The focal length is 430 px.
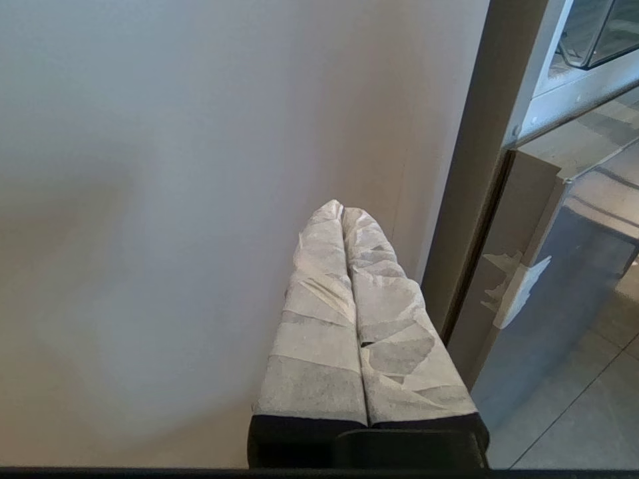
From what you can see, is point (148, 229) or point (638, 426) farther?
point (638, 426)

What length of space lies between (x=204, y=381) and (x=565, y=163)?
357 mm

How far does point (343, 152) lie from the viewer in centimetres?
30.2

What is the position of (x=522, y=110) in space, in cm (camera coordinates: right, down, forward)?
(18.0, -11.5, 39.6)

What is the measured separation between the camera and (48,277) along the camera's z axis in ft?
0.70

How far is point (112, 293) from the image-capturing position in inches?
9.58

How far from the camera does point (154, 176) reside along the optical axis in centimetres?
22.2

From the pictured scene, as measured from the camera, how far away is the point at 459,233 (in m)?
0.48

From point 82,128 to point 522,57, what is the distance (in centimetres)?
33.3

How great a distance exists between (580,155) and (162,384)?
400 mm

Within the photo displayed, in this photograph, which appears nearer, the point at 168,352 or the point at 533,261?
the point at 168,352

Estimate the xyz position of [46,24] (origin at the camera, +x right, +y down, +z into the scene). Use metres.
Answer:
(-0.103, -0.081, 0.160)

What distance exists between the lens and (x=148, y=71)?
0.632ft

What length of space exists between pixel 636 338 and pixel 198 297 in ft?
4.24

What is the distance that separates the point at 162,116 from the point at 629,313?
55.36 inches

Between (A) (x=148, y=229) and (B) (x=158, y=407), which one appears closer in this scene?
(A) (x=148, y=229)

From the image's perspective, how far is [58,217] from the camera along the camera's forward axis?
202 millimetres

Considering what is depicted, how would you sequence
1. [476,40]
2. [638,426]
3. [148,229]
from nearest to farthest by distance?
[148,229]
[476,40]
[638,426]

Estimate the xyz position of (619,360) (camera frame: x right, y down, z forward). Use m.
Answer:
(0.759, 0.309, 1.127)

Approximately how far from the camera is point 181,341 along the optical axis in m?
0.30

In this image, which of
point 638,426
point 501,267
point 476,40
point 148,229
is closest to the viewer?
point 148,229

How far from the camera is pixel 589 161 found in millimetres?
388

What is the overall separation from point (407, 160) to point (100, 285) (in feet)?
0.80
